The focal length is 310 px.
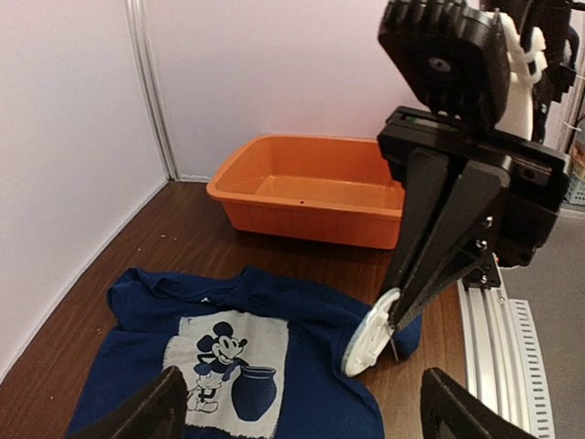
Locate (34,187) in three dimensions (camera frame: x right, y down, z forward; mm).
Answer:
(-497, -77, 423)

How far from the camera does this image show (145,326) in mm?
410

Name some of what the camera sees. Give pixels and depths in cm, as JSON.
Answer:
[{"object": "table", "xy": [183, 238], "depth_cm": 59.4}, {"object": "shirt", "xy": [302, 315], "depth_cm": 40.5}, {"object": "tub", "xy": [302, 215], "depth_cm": 50.1}, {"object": "brooch", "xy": [367, 335], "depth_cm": 11.3}]

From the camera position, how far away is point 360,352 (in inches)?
4.49

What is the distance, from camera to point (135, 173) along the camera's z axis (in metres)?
0.71

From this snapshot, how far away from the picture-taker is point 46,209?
1.495ft

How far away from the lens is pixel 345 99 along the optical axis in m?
0.63

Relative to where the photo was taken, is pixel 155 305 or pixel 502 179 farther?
pixel 155 305

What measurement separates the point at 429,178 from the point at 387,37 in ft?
0.23

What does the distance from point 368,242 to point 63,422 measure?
56.7cm

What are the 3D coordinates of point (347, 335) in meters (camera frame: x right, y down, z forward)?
(0.057, 0.128, 0.353)

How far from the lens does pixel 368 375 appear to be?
35.5cm

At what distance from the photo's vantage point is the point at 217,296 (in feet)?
1.46

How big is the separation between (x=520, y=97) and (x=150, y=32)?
812mm

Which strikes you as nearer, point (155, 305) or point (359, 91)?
point (155, 305)

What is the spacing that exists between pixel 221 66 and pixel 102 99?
28.7cm

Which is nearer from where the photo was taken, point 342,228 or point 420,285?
point 420,285

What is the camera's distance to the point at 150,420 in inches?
2.65
